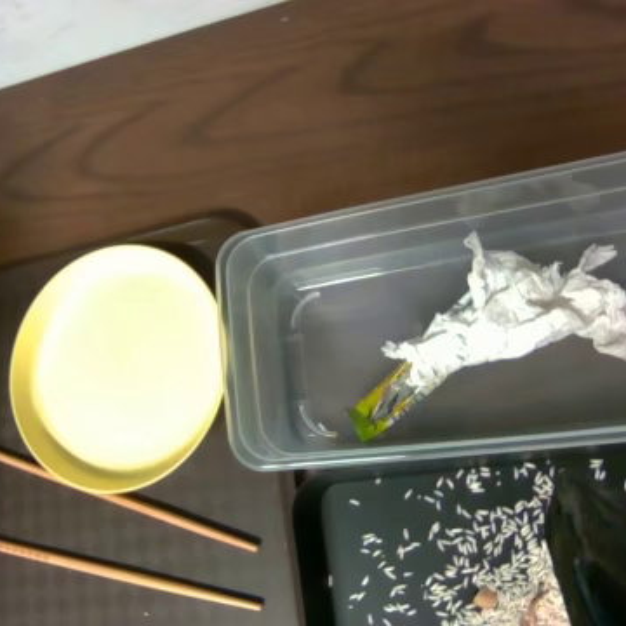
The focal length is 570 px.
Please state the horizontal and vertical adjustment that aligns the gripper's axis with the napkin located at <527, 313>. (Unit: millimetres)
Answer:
right 147; down 60
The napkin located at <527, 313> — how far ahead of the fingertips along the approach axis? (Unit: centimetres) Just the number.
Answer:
21.3
